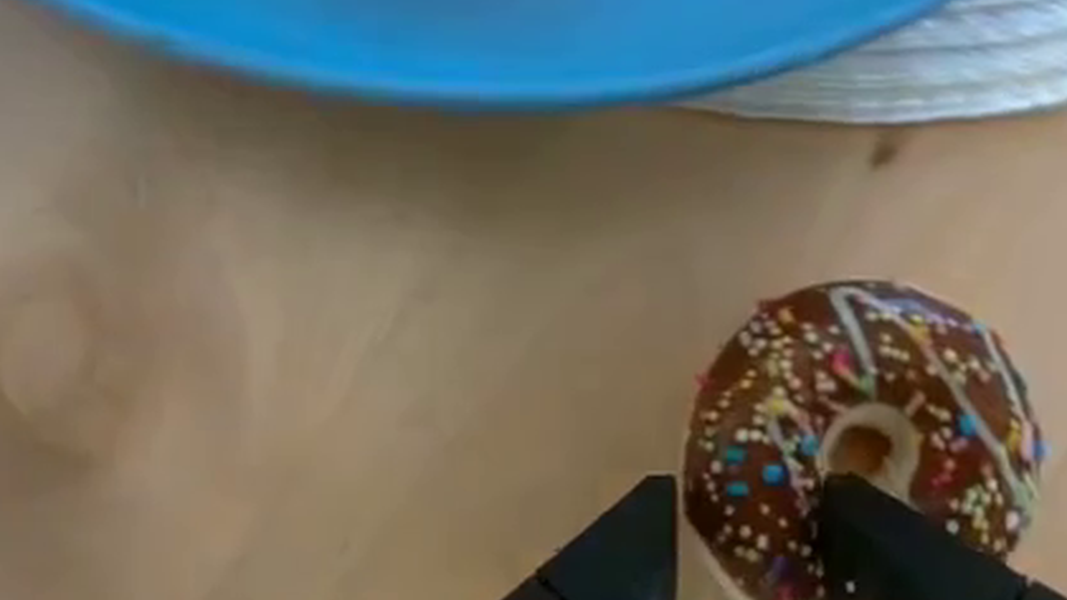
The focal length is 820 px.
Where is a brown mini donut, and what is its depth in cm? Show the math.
Pixel: (862, 383)
Edges: (693, 523), (1011, 367)
Size in the image = √((1011 − 693)² + (523 − 367)²) = 354 px
True size ≈ 4.9 cm
Distance from the camera = focal length × true size ÷ size in the image = 820 × 4.9 ÷ 354 = 11.4 cm
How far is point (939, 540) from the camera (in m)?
0.08
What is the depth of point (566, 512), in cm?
11.9
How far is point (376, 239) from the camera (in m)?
0.12
